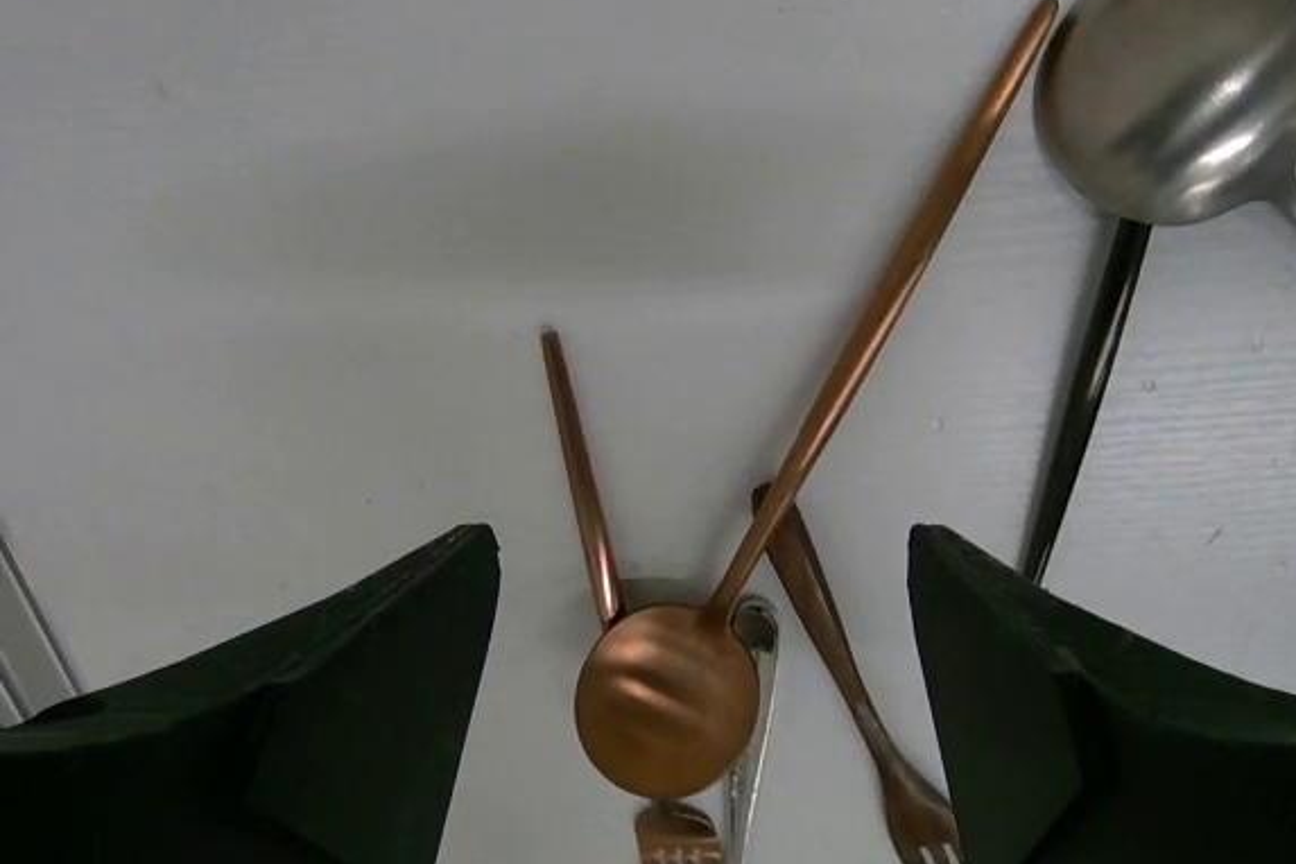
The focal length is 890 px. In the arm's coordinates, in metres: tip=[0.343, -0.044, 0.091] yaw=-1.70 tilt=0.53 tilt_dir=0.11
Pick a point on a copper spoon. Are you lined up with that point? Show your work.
Copper spoon: at (666, 700)
Spot straight below the gripper: (750, 397)
Offset right in the image ≈ -0.019 m
Offset up in the image ≈ -0.079 m
Image right, in the arm's axes = (cos(yaw), sin(yaw)) = (cos(-1.70), sin(-1.70)) = (-0.129, -0.992)
Image up, in the arm's axes = (-sin(yaw), cos(yaw)) = (0.992, -0.129)
Move = offset right × image right + offset up × image up = -0.019 × (-0.129, -0.992) + (-0.079) × (0.992, -0.129) = (-0.076, 0.029) m
New position = tip + move = (0.343, -0.044) + (-0.076, 0.029) = (0.267, -0.015) m
Distance to move = √((-0.076)² + 0.029²) = 0.081 m
Lined up (within 0.02 m)? 0.081 ≥ 0.02, so no
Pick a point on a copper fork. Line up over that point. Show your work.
Copper fork: at (681, 851)
Spot straight below the gripper: (750, 397)
Offset right in the image ≈ -0.022 m
Offset up in the image ≈ -0.157 m
Image right, in the arm's axes = (cos(yaw), sin(yaw)) = (cos(-1.70), sin(-1.70)) = (-0.129, -0.992)
Image up, in the arm's axes = (-sin(yaw), cos(yaw)) = (0.992, -0.129)
Move = offset right × image right + offset up × image up = -0.022 × (-0.129, -0.992) + (-0.157) × (0.992, -0.129) = (-0.153, 0.042) m
New position = tip + move = (0.343, -0.044) + (-0.153, 0.042) = (0.190, -0.002) m
Distance to move = √((-0.153)² + 0.042²) = 0.159 m
Lined up already (within 0.02 m)? 0.159 ≥ 0.02, so no
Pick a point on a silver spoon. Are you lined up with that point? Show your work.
Silver spoon: at (1184, 71)
Spot straight below the gripper: (750, 397)
Offset right in the image ≈ 0.086 m
Offset up in the image ≈ 0.074 m
Image right, in the arm's axes = (cos(yaw), sin(yaw)) = (cos(-1.70), sin(-1.70)) = (-0.129, -0.992)
Image up, in the arm's axes = (-sin(yaw), cos(yaw)) = (0.992, -0.129)
Move = offset right × image right + offset up × image up = 0.086 × (-0.129, -0.992) + 0.074 × (0.992, -0.129) = (0.062, -0.095) m
New position = tip + move = (0.343, -0.044) + (0.062, -0.095) = (0.405, -0.139) m
Distance to move = √(0.062² + (-0.095)²) = 0.113 m
Lined up (within 0.02 m)? 0.113 ≥ 0.02, so no
